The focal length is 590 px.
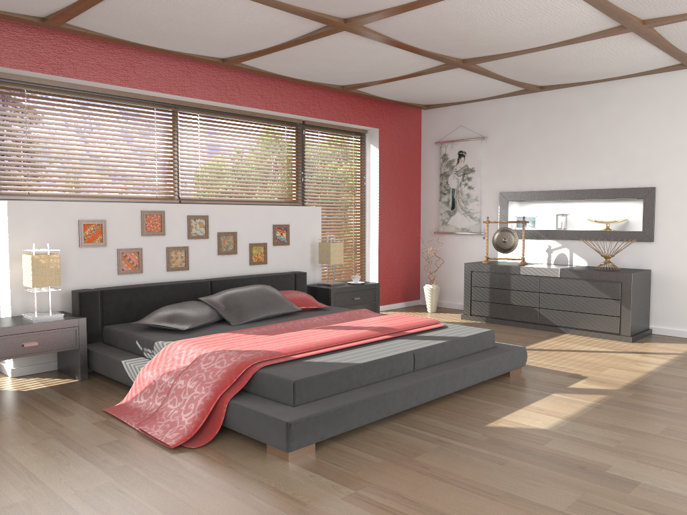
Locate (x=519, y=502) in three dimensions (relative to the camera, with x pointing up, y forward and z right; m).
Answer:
(-0.93, 2.27, 0.67)

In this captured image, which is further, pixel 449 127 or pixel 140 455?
pixel 449 127

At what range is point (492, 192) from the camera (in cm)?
670

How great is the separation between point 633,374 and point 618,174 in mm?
2368

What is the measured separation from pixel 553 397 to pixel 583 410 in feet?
0.84

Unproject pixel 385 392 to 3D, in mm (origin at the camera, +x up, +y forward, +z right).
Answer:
(-699, 3076, 217)

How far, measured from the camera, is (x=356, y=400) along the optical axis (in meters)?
2.92

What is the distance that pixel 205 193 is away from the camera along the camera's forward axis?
17.7 ft

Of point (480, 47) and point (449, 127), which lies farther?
point (449, 127)

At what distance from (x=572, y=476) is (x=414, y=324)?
173cm

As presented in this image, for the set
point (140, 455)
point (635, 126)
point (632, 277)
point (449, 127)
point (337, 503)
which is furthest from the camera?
point (449, 127)

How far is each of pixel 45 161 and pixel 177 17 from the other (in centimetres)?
157

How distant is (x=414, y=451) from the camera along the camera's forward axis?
276 centimetres

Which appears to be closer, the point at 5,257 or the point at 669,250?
the point at 5,257

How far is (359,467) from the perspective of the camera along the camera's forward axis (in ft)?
8.47

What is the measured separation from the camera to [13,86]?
14.0 feet

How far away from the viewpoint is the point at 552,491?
2.35 m

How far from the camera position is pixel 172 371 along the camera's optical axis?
3.32 meters

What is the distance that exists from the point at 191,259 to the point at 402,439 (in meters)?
2.76

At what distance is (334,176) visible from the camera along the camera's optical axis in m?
6.55

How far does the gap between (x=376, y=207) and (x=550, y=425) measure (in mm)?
4084

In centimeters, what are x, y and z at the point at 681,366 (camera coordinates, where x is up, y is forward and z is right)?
(-80, 435, 247)

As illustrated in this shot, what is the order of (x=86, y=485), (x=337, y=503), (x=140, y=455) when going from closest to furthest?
(x=337, y=503)
(x=86, y=485)
(x=140, y=455)
